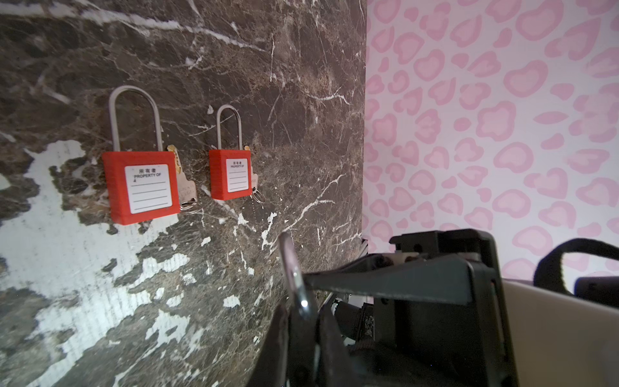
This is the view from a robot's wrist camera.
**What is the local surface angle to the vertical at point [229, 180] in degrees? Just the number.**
85

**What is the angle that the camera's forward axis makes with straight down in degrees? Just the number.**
60

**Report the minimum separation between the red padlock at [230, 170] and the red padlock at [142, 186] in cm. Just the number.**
4.2

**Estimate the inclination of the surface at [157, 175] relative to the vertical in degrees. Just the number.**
89

